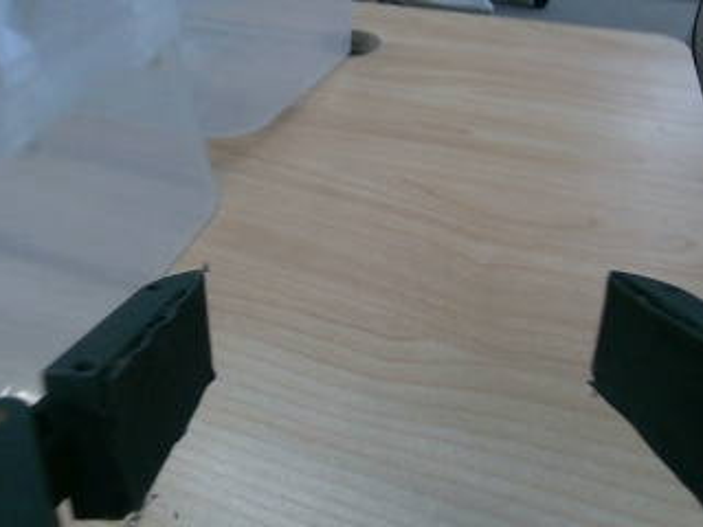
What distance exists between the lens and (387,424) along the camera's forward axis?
165 mm

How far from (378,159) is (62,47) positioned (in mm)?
163

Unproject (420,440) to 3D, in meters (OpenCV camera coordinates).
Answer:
(0.023, 0.060, 0.160)

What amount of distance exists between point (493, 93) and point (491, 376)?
0.705 feet

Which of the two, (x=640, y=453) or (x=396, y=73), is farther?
(x=396, y=73)

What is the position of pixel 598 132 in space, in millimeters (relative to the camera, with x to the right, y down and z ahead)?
(148, -78, 282)

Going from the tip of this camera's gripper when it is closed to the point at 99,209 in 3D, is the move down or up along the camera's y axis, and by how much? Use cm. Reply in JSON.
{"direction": "up", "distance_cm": 2.6}

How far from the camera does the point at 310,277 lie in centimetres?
21.2

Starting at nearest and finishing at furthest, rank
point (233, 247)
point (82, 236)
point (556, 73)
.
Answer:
point (82, 236) < point (233, 247) < point (556, 73)

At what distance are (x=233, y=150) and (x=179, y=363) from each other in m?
0.221

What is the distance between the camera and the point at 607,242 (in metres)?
0.220

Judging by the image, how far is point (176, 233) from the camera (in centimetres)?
22.0

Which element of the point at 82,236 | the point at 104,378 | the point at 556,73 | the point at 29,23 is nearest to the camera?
the point at 104,378

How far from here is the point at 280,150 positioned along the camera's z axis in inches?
11.07

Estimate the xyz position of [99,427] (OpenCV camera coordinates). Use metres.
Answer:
(-0.033, 0.022, 0.063)

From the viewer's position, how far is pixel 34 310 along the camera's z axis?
16.3 centimetres

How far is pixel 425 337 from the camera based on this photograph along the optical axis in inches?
7.42

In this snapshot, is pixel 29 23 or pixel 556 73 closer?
pixel 29 23

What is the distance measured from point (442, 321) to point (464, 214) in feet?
0.223

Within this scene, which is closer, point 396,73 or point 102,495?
point 102,495

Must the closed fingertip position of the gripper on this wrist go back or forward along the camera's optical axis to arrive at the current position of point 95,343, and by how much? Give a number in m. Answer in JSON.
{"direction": "back", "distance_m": 0.043}

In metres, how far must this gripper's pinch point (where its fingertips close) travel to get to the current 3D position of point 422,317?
0.086

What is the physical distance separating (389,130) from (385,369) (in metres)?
0.165

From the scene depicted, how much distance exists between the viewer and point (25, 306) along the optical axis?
6.29 inches

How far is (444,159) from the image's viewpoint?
26.9 cm

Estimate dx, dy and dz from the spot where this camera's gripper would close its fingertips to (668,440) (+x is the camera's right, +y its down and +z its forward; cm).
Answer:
(4.1, 2.3, -3.5)

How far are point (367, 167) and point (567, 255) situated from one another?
114mm
